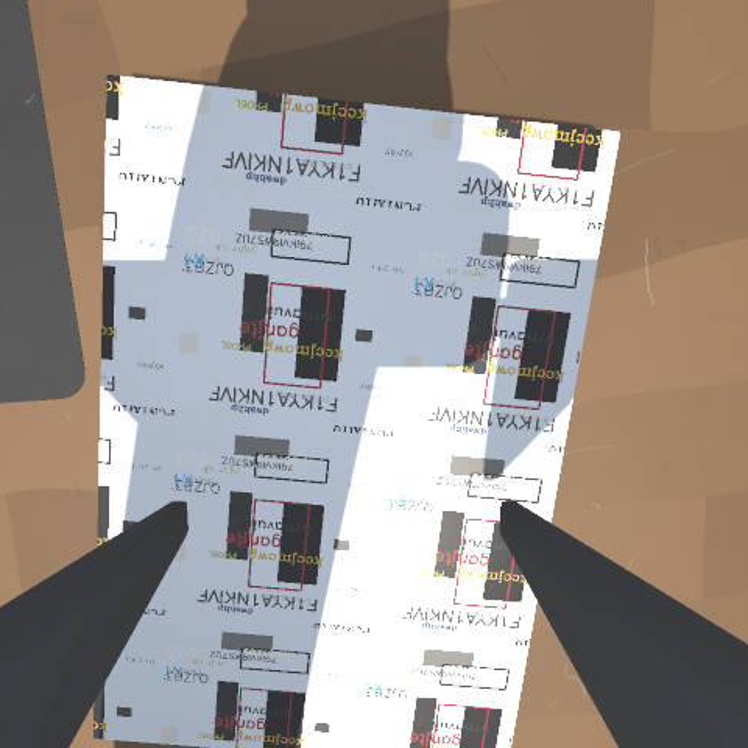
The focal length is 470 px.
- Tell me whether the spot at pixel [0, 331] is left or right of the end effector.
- Left, that's it.
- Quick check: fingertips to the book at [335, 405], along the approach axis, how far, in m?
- Approximately 0.021 m.
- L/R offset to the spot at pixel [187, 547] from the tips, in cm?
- Estimate: 5.4 cm left.
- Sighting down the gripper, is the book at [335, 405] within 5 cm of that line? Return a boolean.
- True
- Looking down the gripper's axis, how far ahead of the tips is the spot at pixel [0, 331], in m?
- Close to 0.039 m.
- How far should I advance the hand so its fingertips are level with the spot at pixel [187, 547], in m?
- 0.020 m in the pointing direction.
